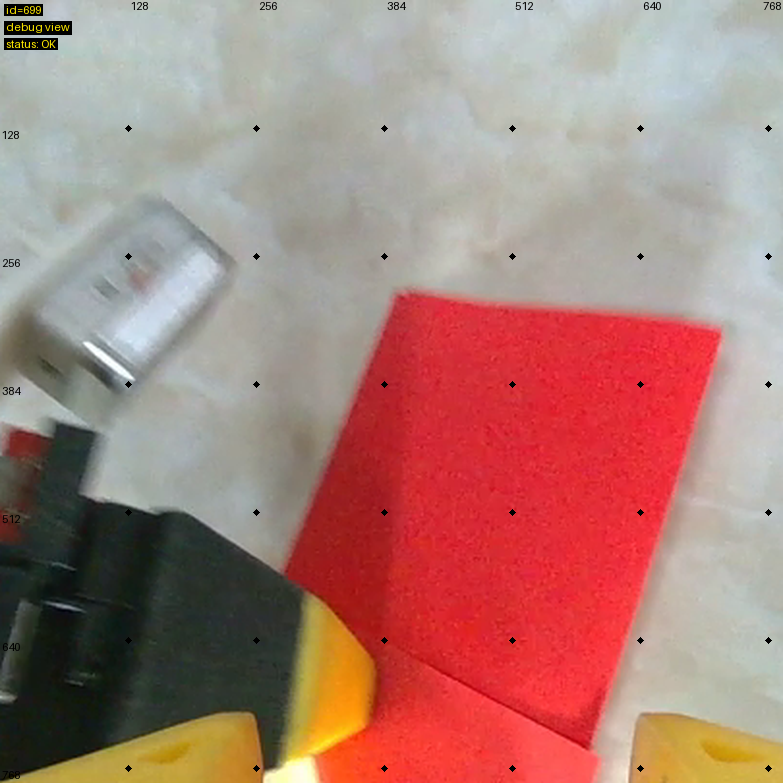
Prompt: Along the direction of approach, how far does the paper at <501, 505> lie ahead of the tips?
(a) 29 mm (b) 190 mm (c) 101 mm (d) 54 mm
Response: (c)

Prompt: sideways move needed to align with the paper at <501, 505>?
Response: right: 15 mm

